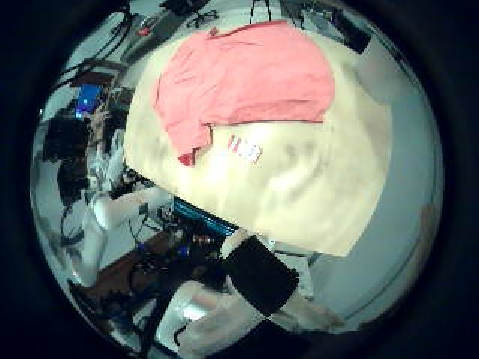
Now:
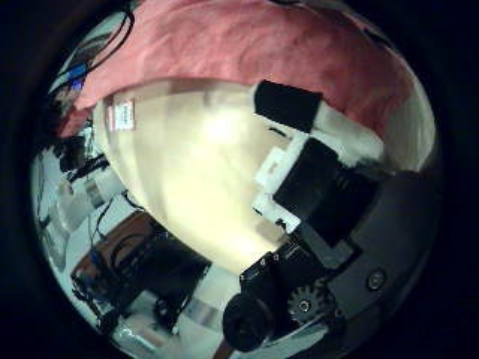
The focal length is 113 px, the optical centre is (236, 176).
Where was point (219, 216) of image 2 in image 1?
[255, 183]
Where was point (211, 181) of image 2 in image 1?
[253, 169]
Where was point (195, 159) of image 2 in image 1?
[247, 164]
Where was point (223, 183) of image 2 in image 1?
[257, 169]
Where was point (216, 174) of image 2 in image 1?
[254, 167]
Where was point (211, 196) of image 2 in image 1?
[252, 175]
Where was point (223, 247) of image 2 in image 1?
[256, 203]
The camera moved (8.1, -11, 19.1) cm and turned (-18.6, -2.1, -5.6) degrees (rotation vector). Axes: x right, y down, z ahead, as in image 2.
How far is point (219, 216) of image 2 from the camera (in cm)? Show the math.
Same point in image 1: (255, 183)
Lens distortion: small
Without the rotation = (255, 183) rotated by (18.6, 2.1, 5.6) degrees = (261, 148)
Disparity in y = 148 − 216 = -68 px
Pixels from centre = 148 − 176 = -28 px
Depth = (focal length × move down − pixels from centre × move ahead) / disparity = (113 × (-11) − (-28) × 19.1) / (-68) = (-1243 − (-534.8)) / (-68) = -708.2 / (-68) = 10.4 cm
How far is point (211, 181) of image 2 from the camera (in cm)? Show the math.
Same point in image 1: (253, 169)
Lens distortion: small
Without the rotation = (253, 169) rotated by (18.6, 2.1, 5.6) degrees = (261, 132)
Disparity in x = 261 − 211 = 50 px
Pixels from centre = 261 − 236 = 25 px
Depth = (focal length × move right − pixels from centre × move ahead) / disparity = (113 × 8.1 − 25 × 19.1) / 50 = (915.3 − 477.5) / 50 = 437.8 / 50 = 8.8 cm
